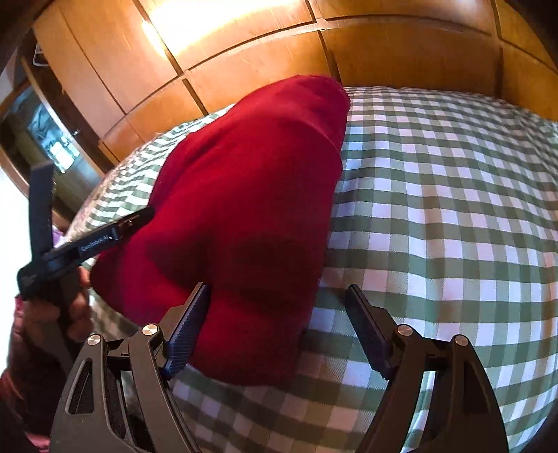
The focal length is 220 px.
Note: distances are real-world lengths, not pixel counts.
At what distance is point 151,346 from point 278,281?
0.205 ft

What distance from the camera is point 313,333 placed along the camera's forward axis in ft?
0.355

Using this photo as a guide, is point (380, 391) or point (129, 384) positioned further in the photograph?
point (129, 384)

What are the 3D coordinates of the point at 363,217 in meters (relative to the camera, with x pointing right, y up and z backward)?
(0.059, 0.012, -0.143)

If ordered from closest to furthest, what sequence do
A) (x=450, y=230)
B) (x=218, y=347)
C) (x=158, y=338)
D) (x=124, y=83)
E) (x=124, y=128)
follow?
(x=158, y=338), (x=218, y=347), (x=450, y=230), (x=124, y=83), (x=124, y=128)

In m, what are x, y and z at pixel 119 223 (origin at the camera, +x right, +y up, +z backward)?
(-0.144, 0.010, -0.158)

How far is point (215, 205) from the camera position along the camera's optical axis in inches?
4.45

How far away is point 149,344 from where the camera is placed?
61 mm

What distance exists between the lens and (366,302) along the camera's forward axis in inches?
3.53

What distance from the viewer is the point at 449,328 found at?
0.082m

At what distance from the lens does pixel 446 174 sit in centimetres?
13.8

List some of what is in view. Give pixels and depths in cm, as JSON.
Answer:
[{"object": "red cloth", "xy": [251, 216], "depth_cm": 10.7}]

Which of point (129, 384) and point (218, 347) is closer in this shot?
point (218, 347)

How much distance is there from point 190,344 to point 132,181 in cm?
42.1

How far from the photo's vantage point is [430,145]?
16.4cm

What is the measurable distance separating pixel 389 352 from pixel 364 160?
0.532 ft

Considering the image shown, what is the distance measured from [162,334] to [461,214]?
19.0cm

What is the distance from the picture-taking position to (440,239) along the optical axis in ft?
0.370
